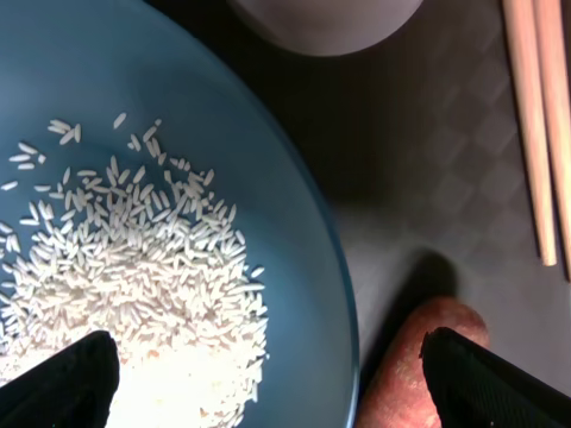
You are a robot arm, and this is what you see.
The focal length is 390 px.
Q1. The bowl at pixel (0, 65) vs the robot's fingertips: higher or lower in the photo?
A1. higher

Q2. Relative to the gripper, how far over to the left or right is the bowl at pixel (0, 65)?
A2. 0.088 m to the left

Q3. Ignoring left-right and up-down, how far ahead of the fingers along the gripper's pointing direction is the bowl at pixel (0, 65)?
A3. 0.065 m

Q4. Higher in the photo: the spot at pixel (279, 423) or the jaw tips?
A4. the jaw tips

